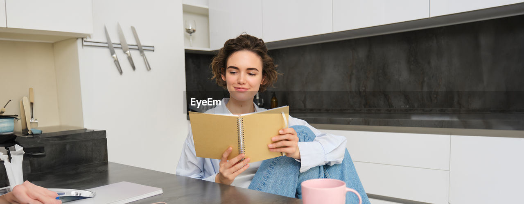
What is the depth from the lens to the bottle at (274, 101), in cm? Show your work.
Opposite edges: (273, 92), (274, 108)
True span parallel to the image plane ≈ 13.9 cm
Span in the image = √((274 - 273)² + (108 - 92)²) = 16 px
Focal length ≈ 350 px
Distance from the camera = focal length × true span / span in the image = 350 × 13.9 / 16 = 304.1 cm
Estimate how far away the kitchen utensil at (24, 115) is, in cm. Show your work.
Opposite edges: (21, 99), (26, 134)
True span parallel to the image plane ≈ 20.3 cm
Span in the image = √((26 - 21)² + (134 - 99)²) = 35 px
Distance from the camera = focal length × true span / span in the image = 350 × 20.3 / 35 = 203.0 cm
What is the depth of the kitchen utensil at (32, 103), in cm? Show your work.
Opposite edges: (29, 88), (34, 122)
True span parallel to the image plane ≈ 22.0 cm
Span in the image = √((34 - 29)² + (122 - 88)²) = 34 px
Distance from the camera = focal length × true span / span in the image = 350 × 22.0 / 34 = 226.5 cm
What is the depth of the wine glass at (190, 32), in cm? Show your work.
Opposite edges: (188, 20), (191, 46)
True span parallel to the image plane ≈ 21.8 cm
Span in the image = √((191 - 188)² + (46 - 20)²) = 26 px
Distance from the camera = focal length × true span / span in the image = 350 × 21.8 / 26 = 293.5 cm
